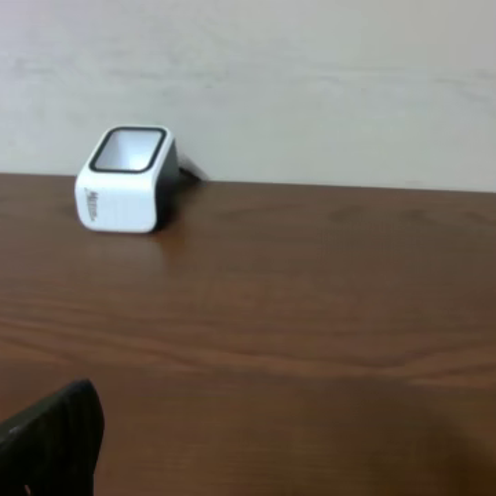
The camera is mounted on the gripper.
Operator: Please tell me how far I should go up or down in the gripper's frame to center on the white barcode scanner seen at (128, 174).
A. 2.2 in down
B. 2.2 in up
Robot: A.
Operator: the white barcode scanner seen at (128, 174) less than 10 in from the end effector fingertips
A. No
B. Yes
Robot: A.
